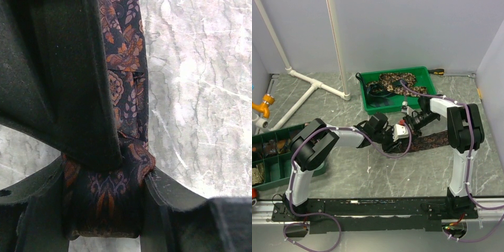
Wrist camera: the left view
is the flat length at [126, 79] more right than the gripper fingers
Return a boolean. true
